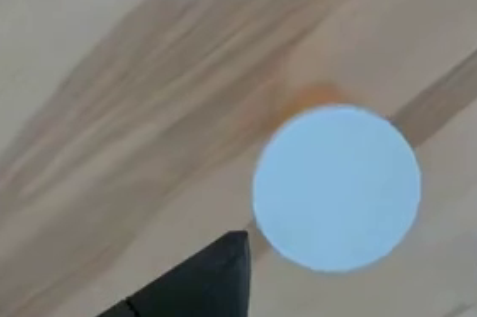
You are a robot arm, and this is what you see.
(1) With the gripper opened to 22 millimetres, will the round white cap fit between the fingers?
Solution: No
